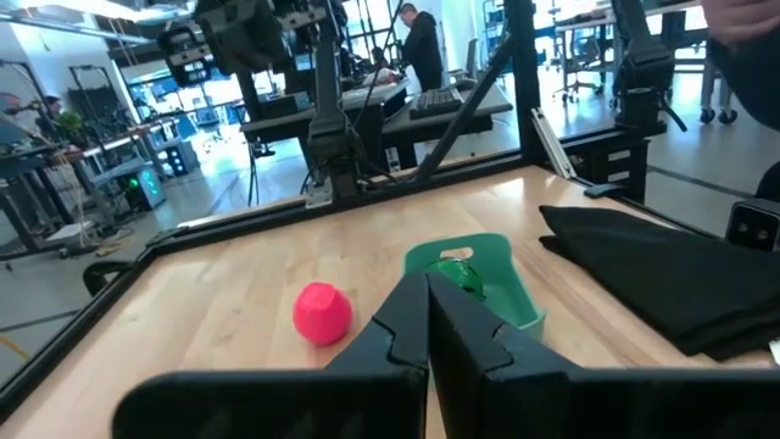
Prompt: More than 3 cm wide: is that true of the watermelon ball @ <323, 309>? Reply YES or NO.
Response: YES

